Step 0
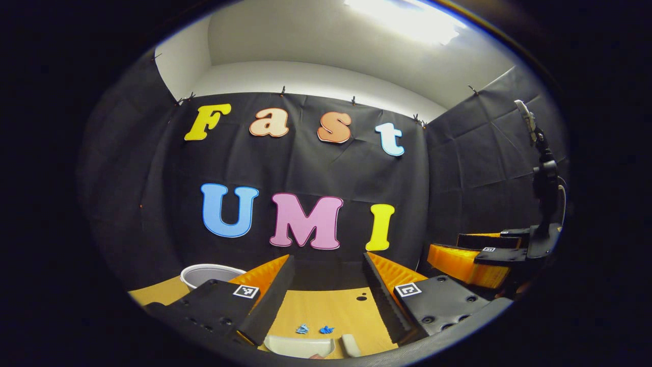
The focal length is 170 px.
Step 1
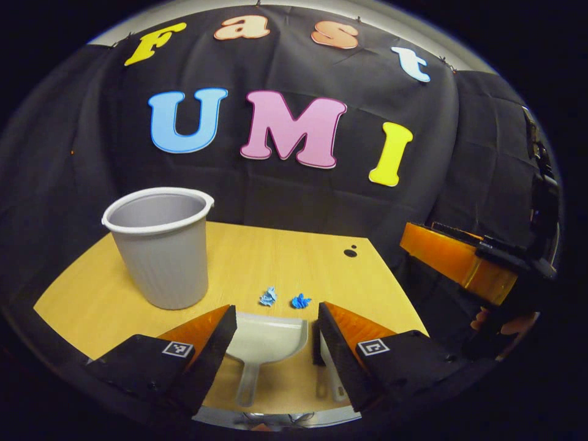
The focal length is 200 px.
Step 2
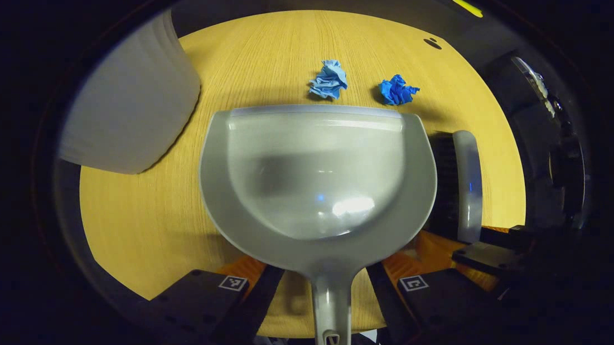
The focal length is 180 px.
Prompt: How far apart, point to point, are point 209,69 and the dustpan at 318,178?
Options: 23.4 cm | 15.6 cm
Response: 23.4 cm

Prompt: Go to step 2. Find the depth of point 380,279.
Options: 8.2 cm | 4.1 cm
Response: 8.2 cm

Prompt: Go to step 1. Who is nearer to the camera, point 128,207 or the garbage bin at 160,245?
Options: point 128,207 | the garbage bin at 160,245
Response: the garbage bin at 160,245

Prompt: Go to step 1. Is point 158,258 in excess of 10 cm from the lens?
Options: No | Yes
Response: Yes

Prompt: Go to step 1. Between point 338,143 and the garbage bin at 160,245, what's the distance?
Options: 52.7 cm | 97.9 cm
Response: 52.7 cm

